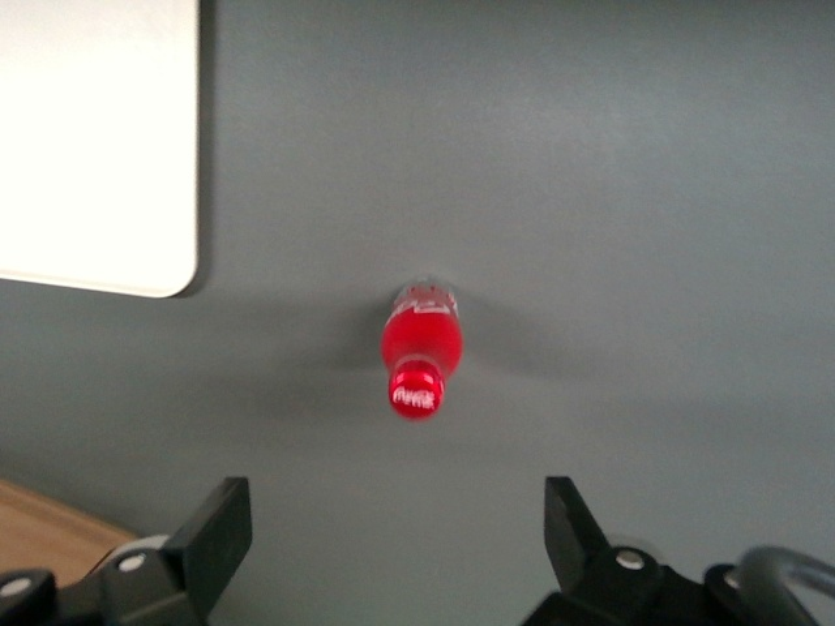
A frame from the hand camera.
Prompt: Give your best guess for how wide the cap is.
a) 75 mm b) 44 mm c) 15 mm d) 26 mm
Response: d

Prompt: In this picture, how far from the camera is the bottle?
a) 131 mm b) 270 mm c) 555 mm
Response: b

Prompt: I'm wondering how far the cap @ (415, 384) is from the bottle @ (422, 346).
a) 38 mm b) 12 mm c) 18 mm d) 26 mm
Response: a

